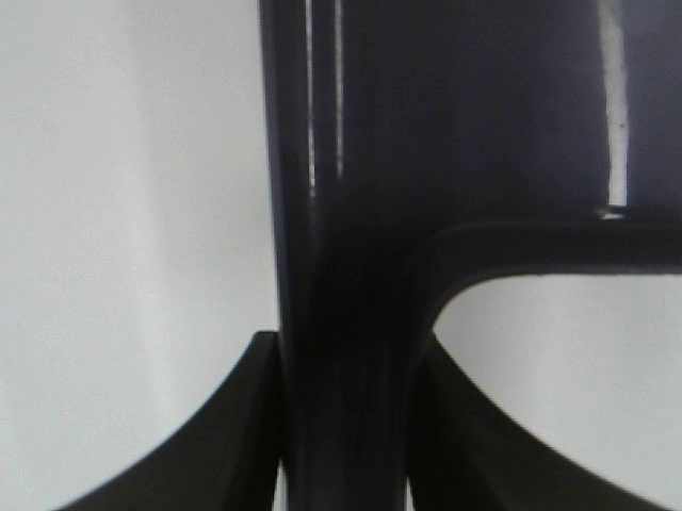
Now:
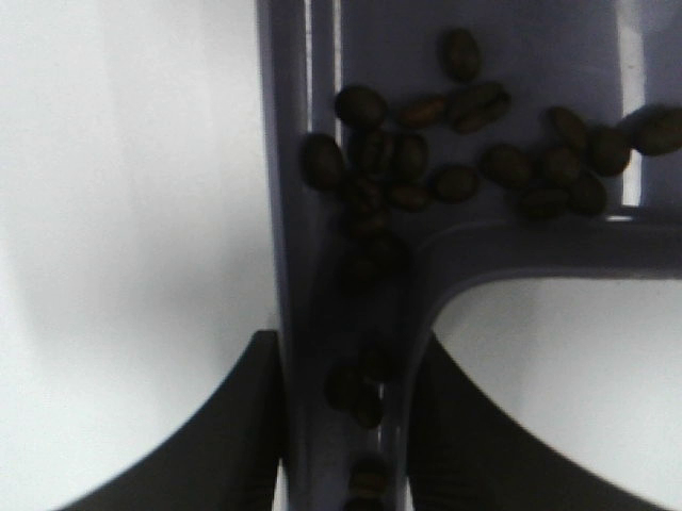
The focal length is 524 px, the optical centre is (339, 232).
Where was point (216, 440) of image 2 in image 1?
on the gripper
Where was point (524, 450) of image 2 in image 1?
on the gripper
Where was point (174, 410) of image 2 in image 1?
[239, 301]
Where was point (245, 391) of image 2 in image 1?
on the gripper
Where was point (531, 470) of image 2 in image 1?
on the gripper
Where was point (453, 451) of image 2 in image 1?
on the gripper
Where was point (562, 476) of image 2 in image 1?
on the gripper
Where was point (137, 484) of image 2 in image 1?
on the gripper
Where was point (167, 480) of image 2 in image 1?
on the gripper
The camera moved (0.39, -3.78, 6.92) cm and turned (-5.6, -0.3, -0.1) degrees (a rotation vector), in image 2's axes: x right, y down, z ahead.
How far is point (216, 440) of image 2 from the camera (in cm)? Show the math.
In image 1: it moves with the camera, so can't triangulate
Depth by eye: about 7.6 cm
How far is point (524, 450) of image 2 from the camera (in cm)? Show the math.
In image 1: it moves with the camera, so can't triangulate
Depth by eye: about 7.3 cm
